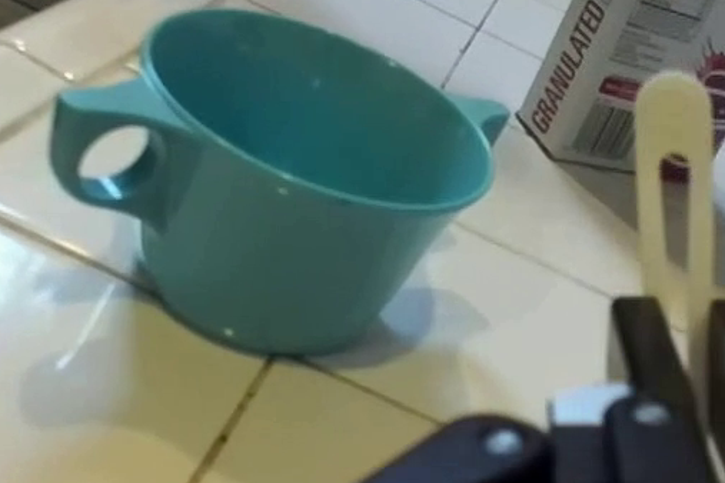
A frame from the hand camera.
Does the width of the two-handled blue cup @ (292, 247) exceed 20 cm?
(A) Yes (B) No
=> (B)
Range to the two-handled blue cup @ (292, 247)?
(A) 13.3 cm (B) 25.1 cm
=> (B)
